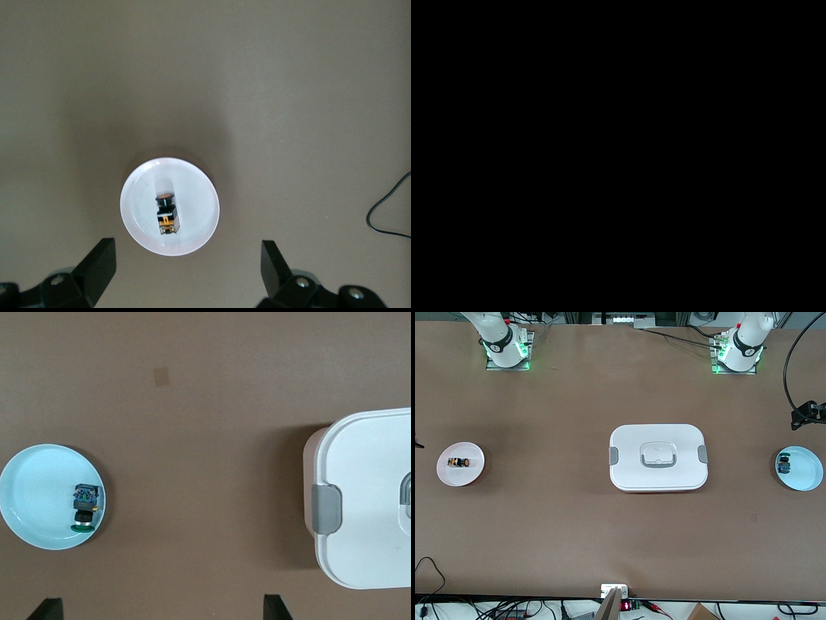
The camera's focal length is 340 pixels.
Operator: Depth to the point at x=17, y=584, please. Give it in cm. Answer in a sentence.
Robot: In camera coordinates, the point at x=17, y=584 has a depth of 59.4 cm.
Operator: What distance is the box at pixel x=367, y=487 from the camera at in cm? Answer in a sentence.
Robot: The estimated depth of the box at pixel x=367, y=487 from the camera is 43.7 cm.
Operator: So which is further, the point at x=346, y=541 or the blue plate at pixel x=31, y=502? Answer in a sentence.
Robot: For the point at x=346, y=541 versus the blue plate at pixel x=31, y=502, the deeper object is the blue plate at pixel x=31, y=502.
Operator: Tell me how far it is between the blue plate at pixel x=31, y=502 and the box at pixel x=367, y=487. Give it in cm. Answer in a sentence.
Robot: The Euclidean distance from the blue plate at pixel x=31, y=502 to the box at pixel x=367, y=487 measures 52.5 cm.
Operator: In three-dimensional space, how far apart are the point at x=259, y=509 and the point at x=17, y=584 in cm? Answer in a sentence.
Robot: The distance from the point at x=259, y=509 to the point at x=17, y=584 is 46.2 cm.
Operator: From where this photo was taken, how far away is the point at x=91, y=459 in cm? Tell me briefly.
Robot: The point at x=91, y=459 sits 56.8 cm from the camera.
